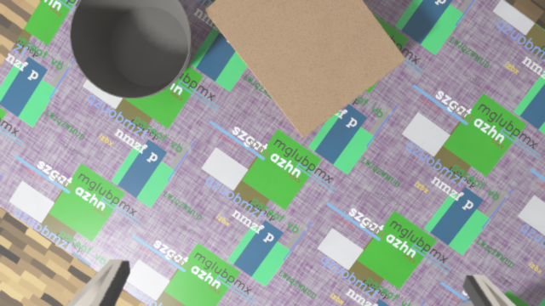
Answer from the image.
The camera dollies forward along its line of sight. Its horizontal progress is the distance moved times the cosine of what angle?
84 degrees
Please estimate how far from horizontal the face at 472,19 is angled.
0 degrees
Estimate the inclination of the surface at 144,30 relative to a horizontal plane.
0 degrees
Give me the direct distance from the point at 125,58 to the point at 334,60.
23cm
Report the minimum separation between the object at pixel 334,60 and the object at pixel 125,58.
2cm
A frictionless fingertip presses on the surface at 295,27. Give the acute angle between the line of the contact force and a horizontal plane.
90 degrees
